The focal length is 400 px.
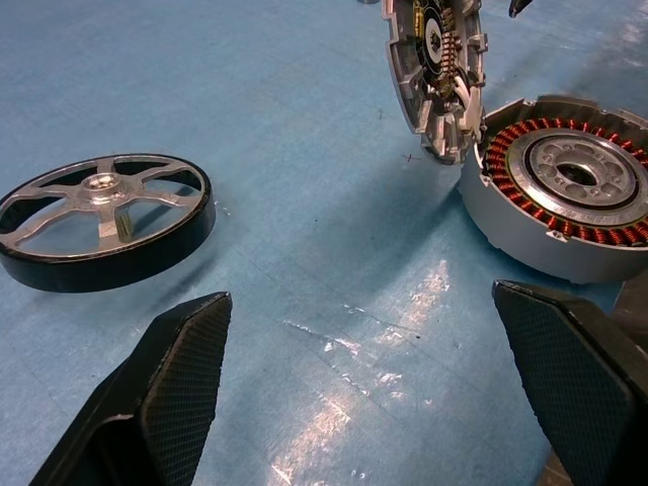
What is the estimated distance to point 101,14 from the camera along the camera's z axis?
300mm

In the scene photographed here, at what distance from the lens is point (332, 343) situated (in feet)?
0.479

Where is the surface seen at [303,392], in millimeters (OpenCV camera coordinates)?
(-8, 50, 136)

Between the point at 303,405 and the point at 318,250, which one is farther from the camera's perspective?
the point at 318,250

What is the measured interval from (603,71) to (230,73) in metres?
0.248

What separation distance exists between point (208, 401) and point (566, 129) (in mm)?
193

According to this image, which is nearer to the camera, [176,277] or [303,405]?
[303,405]

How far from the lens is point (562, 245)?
0.485 feet

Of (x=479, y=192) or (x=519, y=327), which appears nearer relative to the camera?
(x=519, y=327)

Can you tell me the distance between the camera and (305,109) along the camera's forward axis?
9.06 inches

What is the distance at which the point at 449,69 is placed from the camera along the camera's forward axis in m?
0.144

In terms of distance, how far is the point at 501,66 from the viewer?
259 mm

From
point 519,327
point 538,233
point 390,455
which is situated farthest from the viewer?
point 538,233

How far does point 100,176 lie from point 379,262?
0.120 meters

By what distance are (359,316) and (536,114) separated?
135 millimetres

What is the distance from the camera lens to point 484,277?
16.3cm

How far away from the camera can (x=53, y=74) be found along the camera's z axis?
0.252 metres

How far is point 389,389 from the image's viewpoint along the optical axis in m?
0.138

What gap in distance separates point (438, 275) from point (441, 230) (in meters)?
0.024

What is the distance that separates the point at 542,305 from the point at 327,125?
167 millimetres

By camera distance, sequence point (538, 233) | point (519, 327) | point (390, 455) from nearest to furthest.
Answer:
point (519, 327), point (390, 455), point (538, 233)

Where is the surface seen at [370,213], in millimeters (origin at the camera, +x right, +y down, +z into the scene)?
(19, -16, 180)

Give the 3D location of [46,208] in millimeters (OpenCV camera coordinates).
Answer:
(-119, -17, 165)
